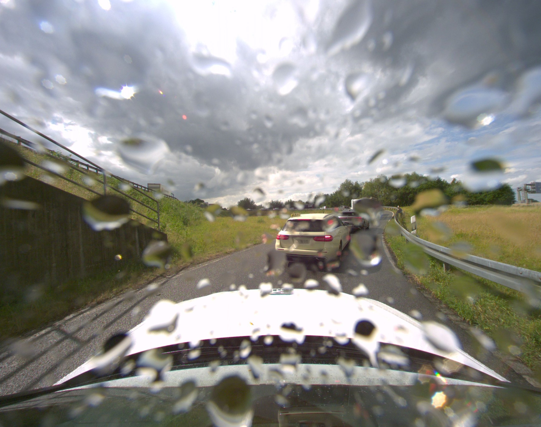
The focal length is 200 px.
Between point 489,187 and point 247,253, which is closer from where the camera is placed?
point 247,253

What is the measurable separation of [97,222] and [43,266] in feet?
4.95

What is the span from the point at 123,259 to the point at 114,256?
0.30 m

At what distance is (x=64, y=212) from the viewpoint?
5084mm

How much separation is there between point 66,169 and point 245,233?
11.2 m

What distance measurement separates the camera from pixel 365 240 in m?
9.89

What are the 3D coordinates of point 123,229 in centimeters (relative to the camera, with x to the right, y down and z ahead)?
(-484, 53, 652)

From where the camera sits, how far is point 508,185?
2067 inches

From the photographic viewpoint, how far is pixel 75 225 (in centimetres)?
529

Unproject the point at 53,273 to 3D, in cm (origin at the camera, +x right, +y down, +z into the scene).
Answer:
(-519, 142, 476)

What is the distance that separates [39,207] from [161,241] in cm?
350

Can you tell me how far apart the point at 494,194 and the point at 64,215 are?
7991 centimetres

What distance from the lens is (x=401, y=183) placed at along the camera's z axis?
6594 cm

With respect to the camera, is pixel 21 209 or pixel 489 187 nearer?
pixel 21 209

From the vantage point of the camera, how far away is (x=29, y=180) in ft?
14.9

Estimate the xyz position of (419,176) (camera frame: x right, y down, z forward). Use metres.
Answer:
(45.26, -11.01, 63.01)

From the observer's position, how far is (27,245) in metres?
4.38

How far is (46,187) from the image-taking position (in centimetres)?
479

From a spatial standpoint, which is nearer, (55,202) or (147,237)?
(55,202)

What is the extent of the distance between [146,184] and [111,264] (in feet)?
141

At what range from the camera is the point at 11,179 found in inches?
167

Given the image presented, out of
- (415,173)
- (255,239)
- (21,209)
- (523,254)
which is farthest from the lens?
(415,173)

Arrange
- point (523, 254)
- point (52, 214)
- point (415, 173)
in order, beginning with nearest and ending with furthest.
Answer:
point (52, 214), point (523, 254), point (415, 173)
